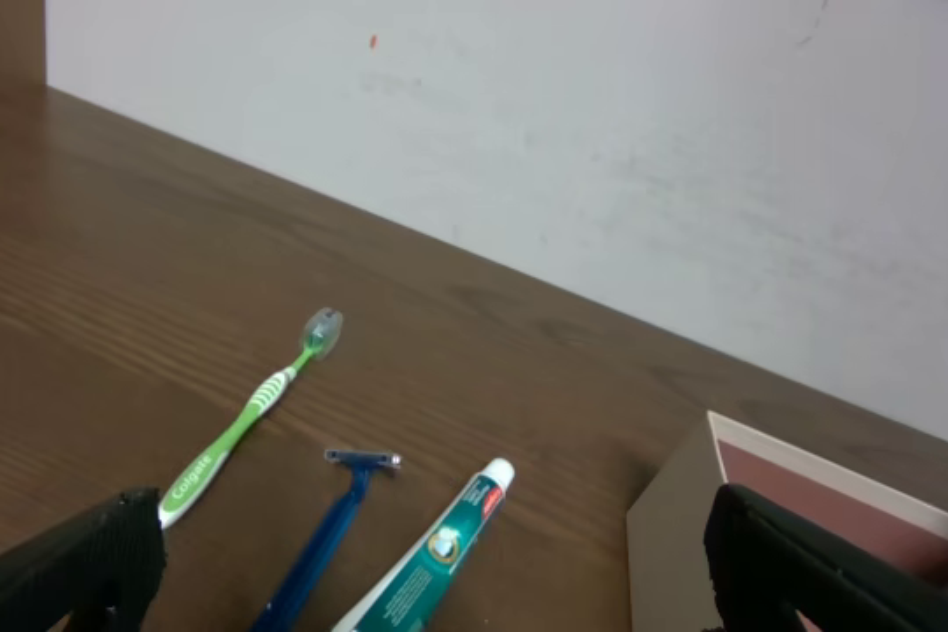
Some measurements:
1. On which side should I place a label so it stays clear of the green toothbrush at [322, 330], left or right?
right
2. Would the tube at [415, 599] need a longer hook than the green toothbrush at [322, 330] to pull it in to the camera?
no
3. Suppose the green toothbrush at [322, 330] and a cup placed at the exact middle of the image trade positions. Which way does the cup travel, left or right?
left
